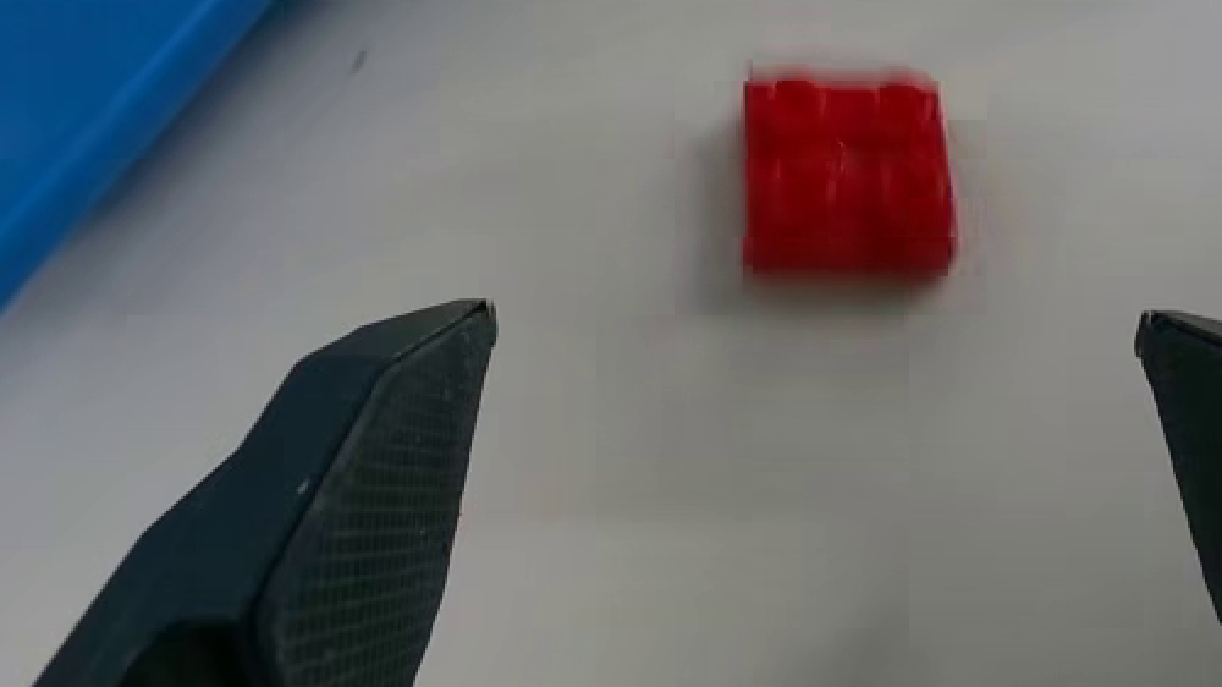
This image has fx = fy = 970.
The physical width of the block at (846, 177) comes out to 1.2 inches.
